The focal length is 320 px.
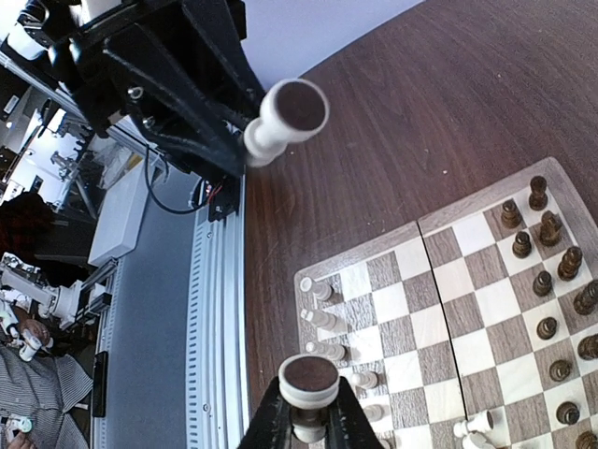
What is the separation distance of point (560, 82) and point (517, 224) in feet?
0.653

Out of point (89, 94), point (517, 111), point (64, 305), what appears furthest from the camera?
point (64, 305)

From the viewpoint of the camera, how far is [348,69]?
0.494 m

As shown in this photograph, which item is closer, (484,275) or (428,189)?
(484,275)

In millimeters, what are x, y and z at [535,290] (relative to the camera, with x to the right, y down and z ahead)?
(167, 49, 183)

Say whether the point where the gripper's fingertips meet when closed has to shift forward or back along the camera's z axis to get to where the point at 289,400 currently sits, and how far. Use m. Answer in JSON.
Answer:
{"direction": "back", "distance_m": 0.020}

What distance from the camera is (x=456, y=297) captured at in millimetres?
225

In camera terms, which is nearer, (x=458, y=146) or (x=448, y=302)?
(x=448, y=302)

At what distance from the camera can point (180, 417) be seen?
37.9 cm

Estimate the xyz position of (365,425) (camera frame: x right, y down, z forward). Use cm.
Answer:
(1.5, 4.8, 6.4)

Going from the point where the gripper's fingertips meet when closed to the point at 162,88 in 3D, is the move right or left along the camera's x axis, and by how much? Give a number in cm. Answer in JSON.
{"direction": "left", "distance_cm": 5.3}

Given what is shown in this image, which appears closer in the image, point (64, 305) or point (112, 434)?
point (112, 434)

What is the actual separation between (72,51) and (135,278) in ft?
2.160

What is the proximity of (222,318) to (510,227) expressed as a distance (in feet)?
1.195

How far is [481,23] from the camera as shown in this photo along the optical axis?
1.162 ft

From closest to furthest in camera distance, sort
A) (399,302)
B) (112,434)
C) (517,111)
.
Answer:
1. (399,302)
2. (517,111)
3. (112,434)

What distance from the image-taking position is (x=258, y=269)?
414mm

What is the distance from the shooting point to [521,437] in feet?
0.480

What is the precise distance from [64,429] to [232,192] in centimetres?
89.2

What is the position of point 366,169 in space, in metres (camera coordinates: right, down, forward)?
(0.076, -0.063, 0.375)

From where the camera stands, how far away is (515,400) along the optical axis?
0.162 m

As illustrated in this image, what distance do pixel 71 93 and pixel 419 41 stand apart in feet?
1.564

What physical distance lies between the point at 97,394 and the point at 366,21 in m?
0.986

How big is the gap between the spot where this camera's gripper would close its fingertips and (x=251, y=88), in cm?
10.7

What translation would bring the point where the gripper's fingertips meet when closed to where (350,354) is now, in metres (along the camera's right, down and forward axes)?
(0.040, 0.062, 0.168)

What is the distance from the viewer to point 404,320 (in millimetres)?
245

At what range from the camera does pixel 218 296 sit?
0.440 meters
